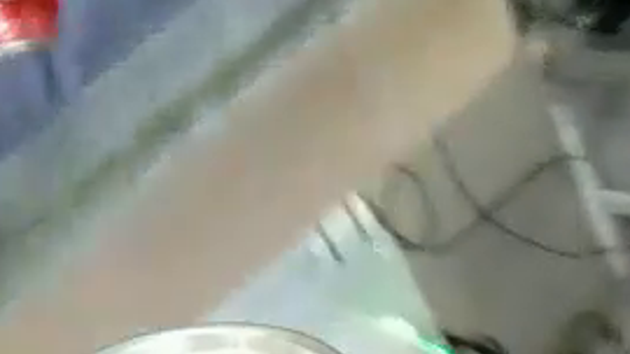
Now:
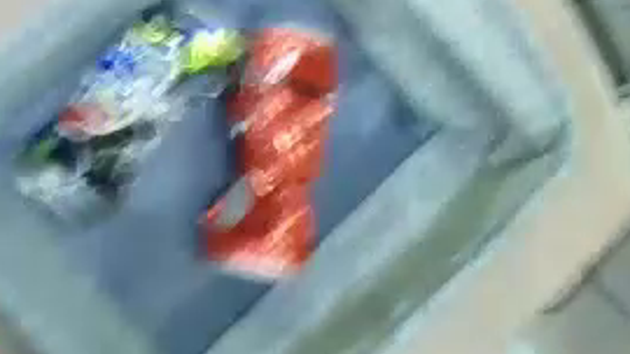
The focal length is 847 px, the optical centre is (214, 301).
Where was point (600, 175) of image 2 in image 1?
[467, 32]
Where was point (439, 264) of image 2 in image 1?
[250, 77]
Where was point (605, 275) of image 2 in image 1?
[498, 217]
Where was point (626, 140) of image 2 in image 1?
out of view
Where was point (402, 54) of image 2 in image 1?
out of view
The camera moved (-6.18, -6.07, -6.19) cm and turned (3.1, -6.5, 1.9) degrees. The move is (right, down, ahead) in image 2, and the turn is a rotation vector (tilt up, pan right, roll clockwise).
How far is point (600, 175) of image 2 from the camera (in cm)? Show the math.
In image 1: (467, 32)
Lens distortion: too large to triangulate
Depth ≈ 54.9 cm
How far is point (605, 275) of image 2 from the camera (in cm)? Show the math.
In image 1: (498, 217)
Lens distortion: too large to triangulate
Depth ≈ 180.0 cm
